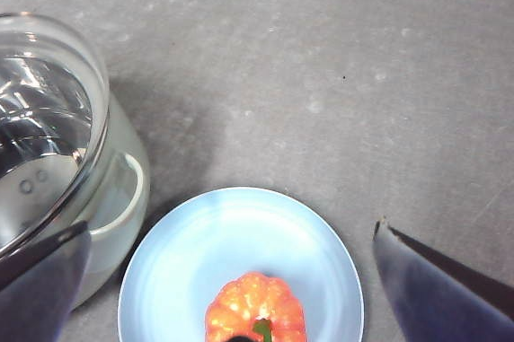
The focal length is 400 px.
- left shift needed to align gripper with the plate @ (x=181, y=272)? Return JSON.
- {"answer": true}
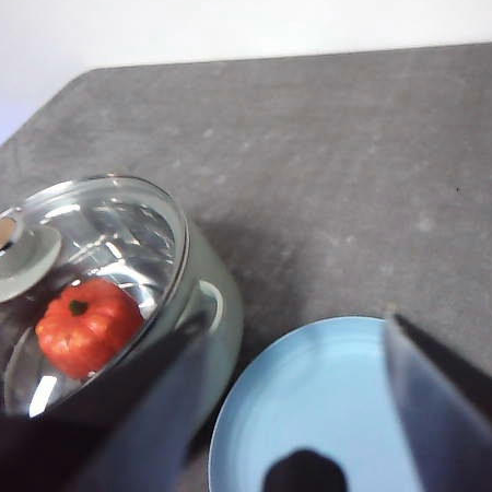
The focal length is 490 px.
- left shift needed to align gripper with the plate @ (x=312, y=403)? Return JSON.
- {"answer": false}
